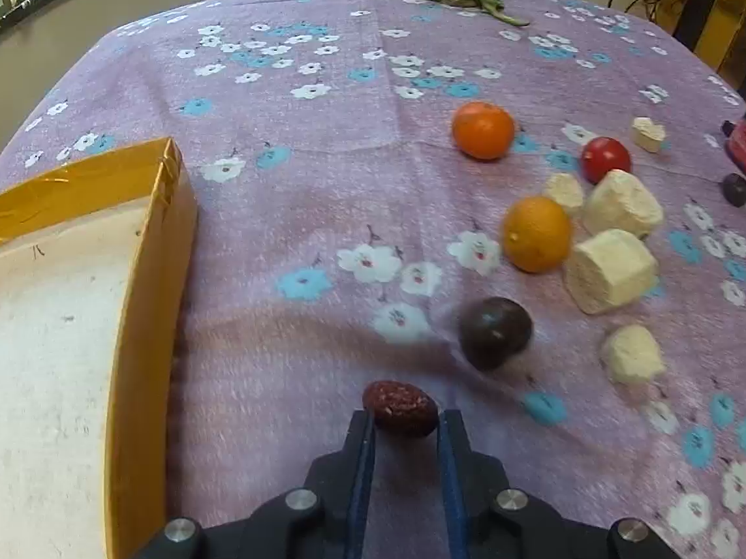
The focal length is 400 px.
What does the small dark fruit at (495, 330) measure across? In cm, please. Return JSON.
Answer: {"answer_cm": 2.7}
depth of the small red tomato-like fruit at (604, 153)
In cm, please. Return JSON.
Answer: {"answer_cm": 19.0}
